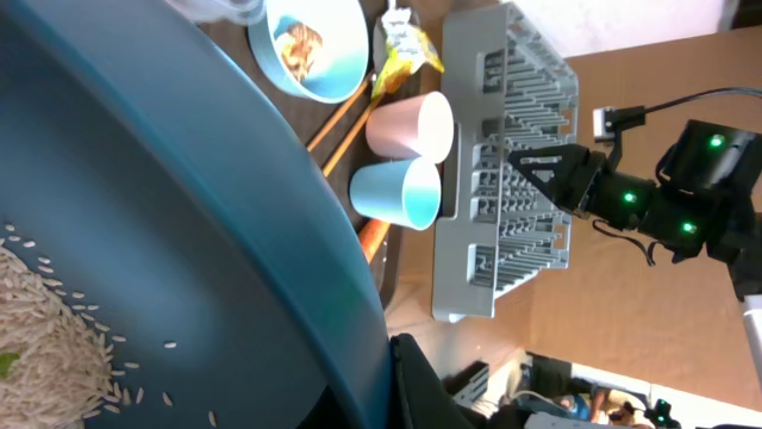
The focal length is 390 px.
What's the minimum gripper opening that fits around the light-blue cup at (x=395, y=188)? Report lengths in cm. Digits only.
6.6
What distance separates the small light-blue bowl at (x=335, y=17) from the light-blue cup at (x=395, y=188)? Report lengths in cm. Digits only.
18.3
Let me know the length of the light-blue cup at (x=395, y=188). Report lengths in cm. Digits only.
10.3
